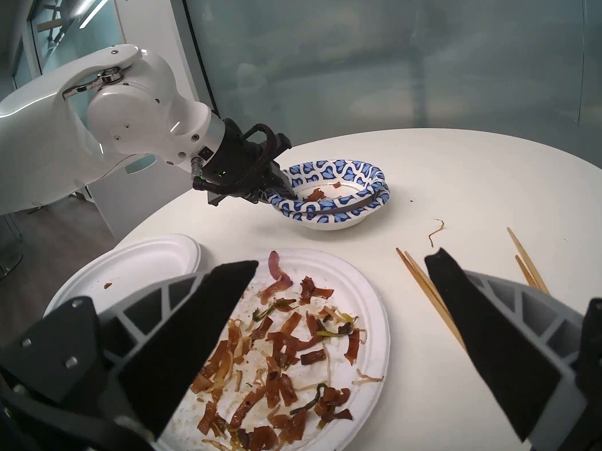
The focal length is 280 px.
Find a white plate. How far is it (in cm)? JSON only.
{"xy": [161, 257], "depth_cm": 42.2}
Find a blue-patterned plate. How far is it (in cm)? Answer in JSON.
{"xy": [334, 214], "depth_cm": 36.3}
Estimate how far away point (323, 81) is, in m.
0.95
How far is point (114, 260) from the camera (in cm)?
41.9
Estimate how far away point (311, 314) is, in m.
0.28
